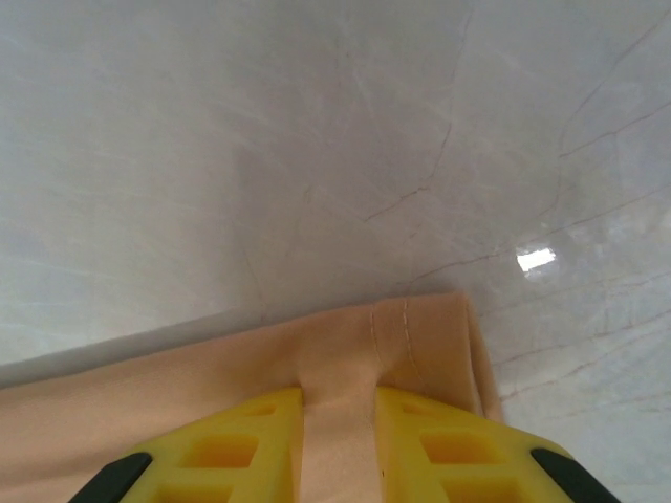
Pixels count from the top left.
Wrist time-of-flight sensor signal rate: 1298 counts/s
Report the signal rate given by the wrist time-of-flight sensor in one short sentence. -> The wrist time-of-flight sensor's signal rate is 1298 counts/s.
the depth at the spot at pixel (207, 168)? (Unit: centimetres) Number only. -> 7.3
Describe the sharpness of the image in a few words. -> Slightly soft and grainy.
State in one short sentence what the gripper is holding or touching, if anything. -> The gripper's fingers appear to be touching a piece of folded, peach-coloured fabric.
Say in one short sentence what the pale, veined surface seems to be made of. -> It seems to be made of polished marble or a marble-look tile.
